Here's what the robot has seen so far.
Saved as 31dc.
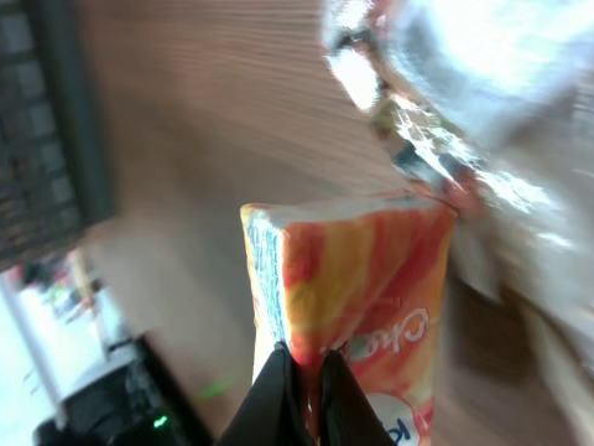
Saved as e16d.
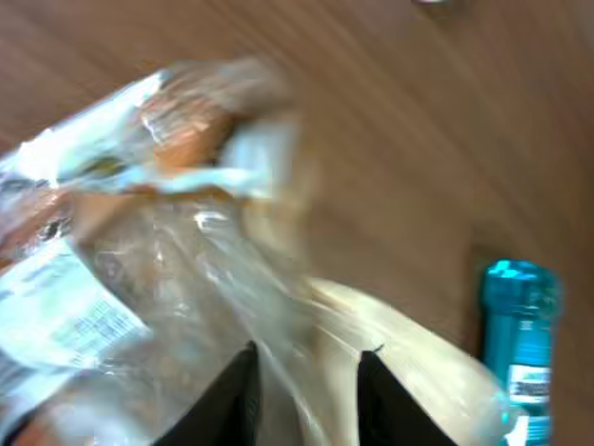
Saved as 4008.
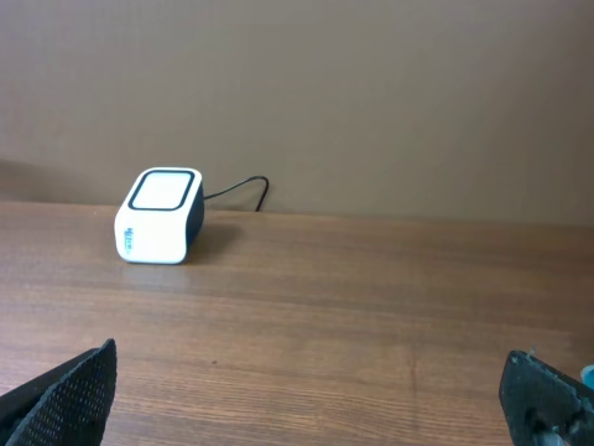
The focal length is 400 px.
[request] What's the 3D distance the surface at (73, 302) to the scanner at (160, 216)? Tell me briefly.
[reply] About 13.1 centimeters, straight-line.
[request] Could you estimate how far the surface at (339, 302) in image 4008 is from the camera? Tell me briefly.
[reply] Somewhere near 43.1 centimeters.
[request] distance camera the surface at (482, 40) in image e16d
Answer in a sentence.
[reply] I'd say 30.6 centimeters.
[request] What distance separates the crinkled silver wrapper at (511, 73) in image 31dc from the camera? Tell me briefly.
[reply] Estimated at 9.0 centimeters.
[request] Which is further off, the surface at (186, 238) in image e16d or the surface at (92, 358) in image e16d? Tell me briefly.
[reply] Farther: the surface at (186, 238) in image e16d
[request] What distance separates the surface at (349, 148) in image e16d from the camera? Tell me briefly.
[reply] Around 22.4 centimeters.
